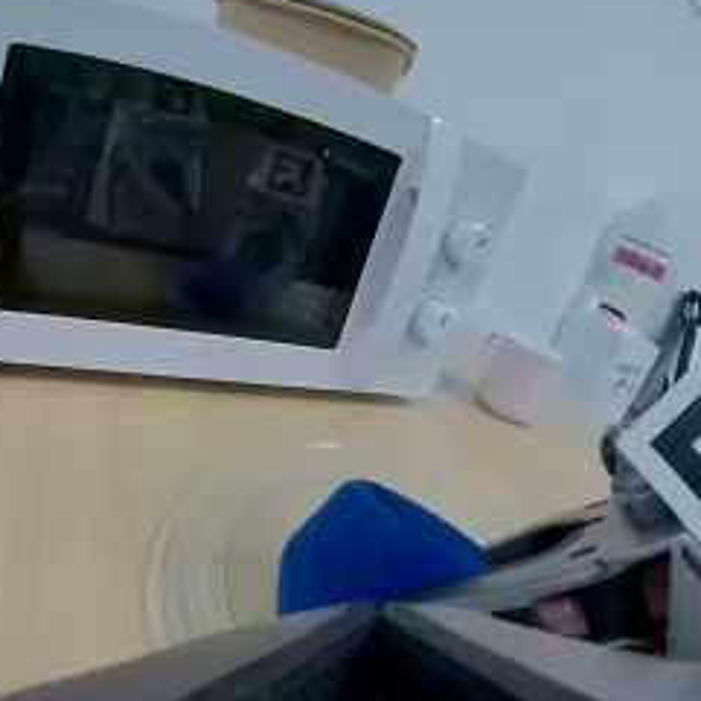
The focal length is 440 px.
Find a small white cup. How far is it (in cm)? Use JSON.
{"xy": [522, 376], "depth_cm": 50.4}
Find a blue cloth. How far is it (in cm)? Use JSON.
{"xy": [365, 545], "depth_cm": 18.0}
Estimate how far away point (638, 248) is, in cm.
142.8
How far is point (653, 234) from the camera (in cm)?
141.3
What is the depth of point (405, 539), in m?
0.180
